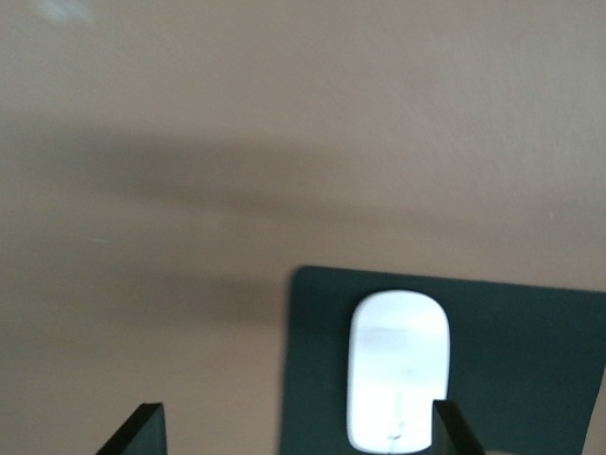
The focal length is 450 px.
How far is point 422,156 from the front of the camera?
25.6cm

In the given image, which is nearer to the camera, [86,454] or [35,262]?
[35,262]

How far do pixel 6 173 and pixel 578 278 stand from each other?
0.351 metres

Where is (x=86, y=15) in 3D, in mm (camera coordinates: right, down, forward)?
(-116, -114, 251)

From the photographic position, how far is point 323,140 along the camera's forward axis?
0.258 metres

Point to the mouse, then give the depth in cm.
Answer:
(398, 370), 27.1 cm

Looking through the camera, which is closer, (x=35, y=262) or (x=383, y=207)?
(x=383, y=207)

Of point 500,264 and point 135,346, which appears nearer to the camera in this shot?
point 500,264

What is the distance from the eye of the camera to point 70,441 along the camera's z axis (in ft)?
1.043

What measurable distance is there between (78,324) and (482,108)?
0.280 m

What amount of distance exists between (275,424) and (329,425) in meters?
0.037

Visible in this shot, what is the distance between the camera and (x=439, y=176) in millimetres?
258

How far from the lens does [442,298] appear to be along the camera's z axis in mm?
276

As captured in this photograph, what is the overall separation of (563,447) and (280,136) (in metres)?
0.283

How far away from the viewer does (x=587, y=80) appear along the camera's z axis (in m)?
0.240

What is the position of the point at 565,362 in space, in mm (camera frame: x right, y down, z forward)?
(172, 88, 281)

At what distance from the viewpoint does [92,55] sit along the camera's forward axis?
255 mm

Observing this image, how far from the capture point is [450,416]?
0.131 metres
